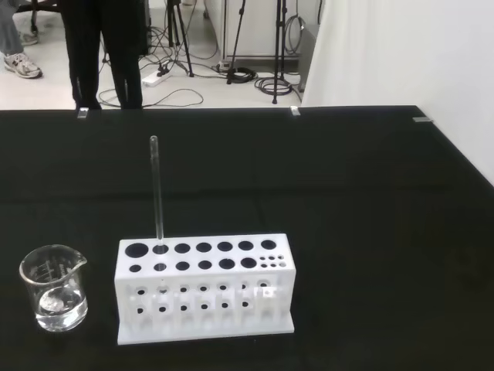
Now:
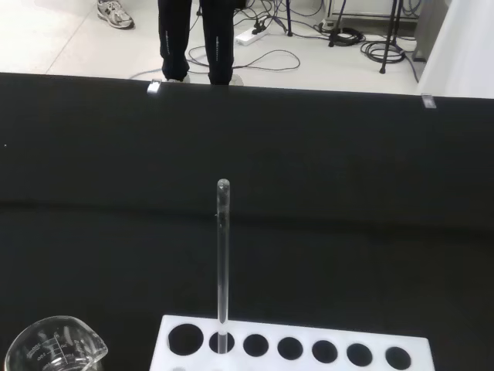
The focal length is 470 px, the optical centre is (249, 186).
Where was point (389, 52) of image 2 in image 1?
[278, 86]
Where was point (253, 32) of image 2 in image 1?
[158, 75]
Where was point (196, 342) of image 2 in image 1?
[144, 252]
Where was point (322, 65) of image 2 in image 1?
[222, 100]
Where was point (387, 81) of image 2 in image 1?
hidden
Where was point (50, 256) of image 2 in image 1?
[22, 233]
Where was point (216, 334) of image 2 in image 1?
[156, 245]
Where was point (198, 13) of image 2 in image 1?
[104, 60]
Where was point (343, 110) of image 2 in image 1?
[233, 121]
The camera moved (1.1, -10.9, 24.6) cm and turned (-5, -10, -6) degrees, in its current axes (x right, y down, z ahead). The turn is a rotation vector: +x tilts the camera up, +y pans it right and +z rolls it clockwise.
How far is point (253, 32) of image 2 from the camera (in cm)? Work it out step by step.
In image 1: (158, 75)
Lens distortion: small
Corrected for the turn = (158, 75) rotated by (5, 10, 6) degrees = (254, 28)
Parallax in y = 28 − 32 = -4 px, too small to triangulate
Depth ≈ 268.4 cm
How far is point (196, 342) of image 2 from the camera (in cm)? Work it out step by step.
In image 1: (144, 252)
Lens distortion: small
Corrected for the turn = (144, 252) rotated by (5, 10, 6) degrees = (224, 203)
Parallax in y = 203 − 342 = -139 px
Pixels from centre = 203 − 186 = 17 px
Depth = (focal length × move down − pixels from centre × move ahead) ÷ parallax = (470 × (-10.9) − 17 × 24.6) ÷ (-139) = (-5123 − 418.2) ÷ (-139) = -5541.2 ÷ (-139) = 39.9 cm
